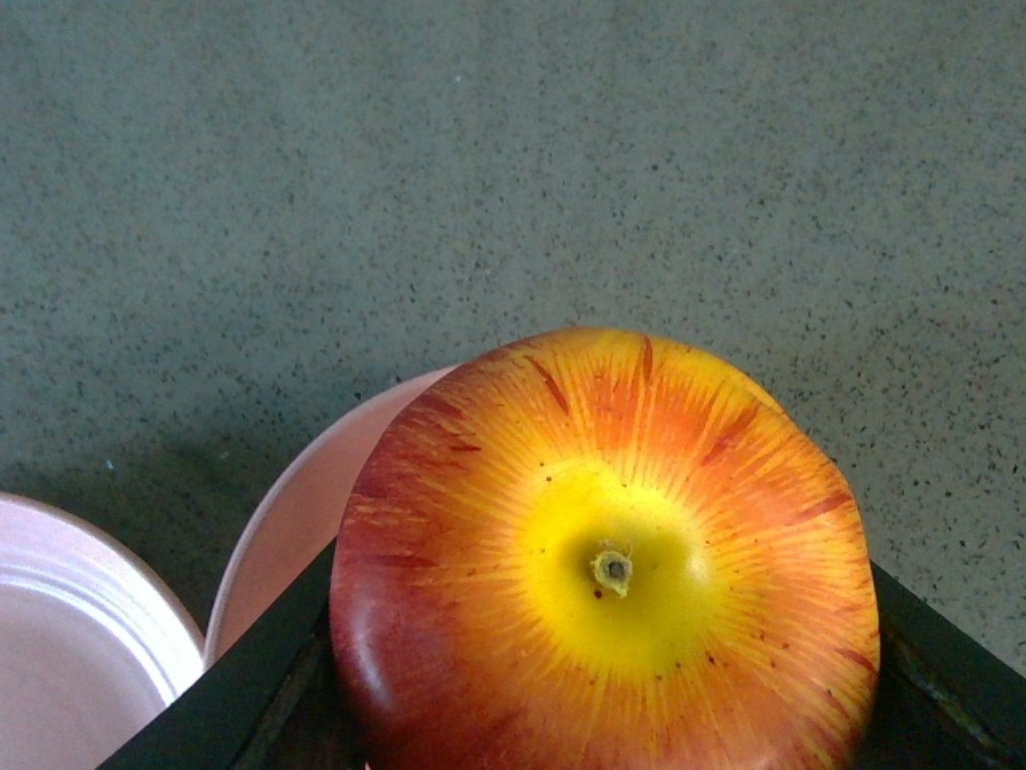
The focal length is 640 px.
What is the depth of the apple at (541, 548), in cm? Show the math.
Physical size ≈ 6.0 cm
Endpoints: (337, 550), (866, 547)
Size in pixels = √((866 − 337)² + (550 − 547)²) = 529 px
Depth = focal length × physical size / size in pixels = 640 × 6.0 / 529 = 7.3 cm
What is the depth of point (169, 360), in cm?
22.3
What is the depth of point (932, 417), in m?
0.229
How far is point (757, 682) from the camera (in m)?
0.064
